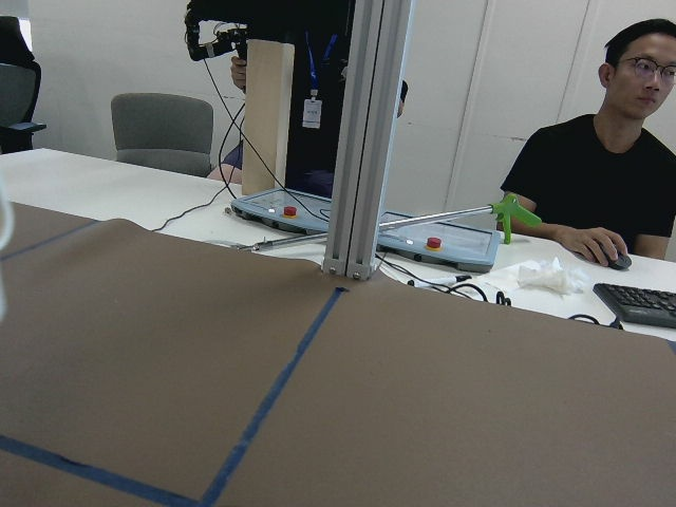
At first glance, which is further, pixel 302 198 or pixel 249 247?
pixel 302 198

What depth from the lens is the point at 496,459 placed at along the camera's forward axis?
37.5 centimetres

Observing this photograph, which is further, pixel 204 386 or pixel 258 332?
pixel 258 332

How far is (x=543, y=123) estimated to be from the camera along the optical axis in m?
2.303

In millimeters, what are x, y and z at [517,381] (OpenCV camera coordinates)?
(172, 126, 475)

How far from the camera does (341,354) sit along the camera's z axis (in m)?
0.484

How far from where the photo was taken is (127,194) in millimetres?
1218

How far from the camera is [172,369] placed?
1.418 feet

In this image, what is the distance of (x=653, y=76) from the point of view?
1.258m

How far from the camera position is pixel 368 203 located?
0.599 metres

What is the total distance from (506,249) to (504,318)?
0.585 metres

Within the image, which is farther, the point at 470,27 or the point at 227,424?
the point at 470,27

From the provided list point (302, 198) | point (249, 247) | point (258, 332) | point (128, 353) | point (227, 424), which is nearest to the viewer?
point (227, 424)

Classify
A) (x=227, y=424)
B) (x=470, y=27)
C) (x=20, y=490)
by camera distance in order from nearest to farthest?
(x=20, y=490), (x=227, y=424), (x=470, y=27)

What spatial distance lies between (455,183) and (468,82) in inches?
18.89

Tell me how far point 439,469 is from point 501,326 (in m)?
0.257

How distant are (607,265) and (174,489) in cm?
109.2

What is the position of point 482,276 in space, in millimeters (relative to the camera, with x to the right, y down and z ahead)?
(283, 48, 967)

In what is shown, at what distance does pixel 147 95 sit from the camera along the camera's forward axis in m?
2.166

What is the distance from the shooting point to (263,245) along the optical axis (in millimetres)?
932

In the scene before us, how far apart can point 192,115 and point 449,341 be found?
2037 millimetres

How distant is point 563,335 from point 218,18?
1072 mm

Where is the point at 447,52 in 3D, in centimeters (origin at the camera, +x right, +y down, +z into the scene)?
(50.2, -92.9, 227.2)
